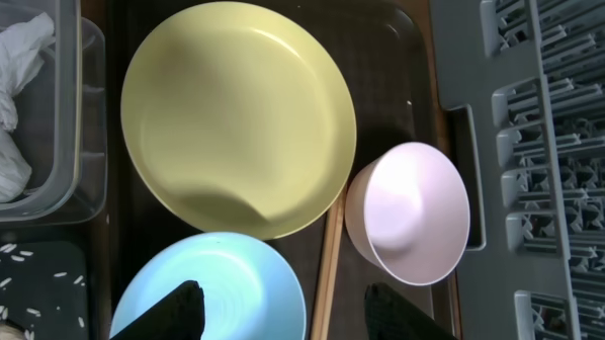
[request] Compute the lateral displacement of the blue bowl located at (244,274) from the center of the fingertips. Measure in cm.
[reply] 3.0cm left, more or less.
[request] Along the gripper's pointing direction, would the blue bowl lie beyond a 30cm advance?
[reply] Nope.
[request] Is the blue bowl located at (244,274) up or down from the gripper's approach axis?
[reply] Shift down.
